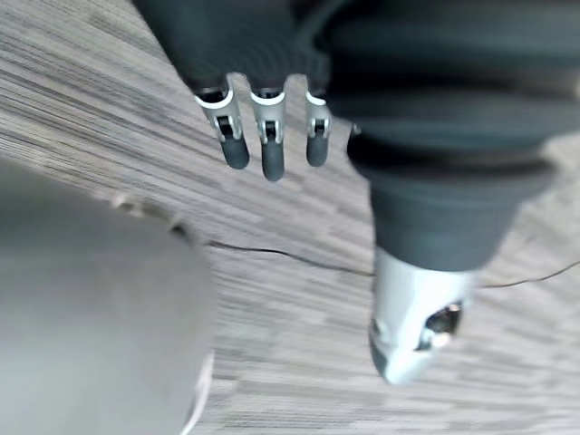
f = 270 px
sensor-to-spot at pixel (77,28) distance ... 0.48 m
the spot at pixel (250,14) depth (from camera) ... 0.06 m
closer one (the spot at pixel (468,345), the spot at pixel (50,197)) ... the spot at pixel (50,197)
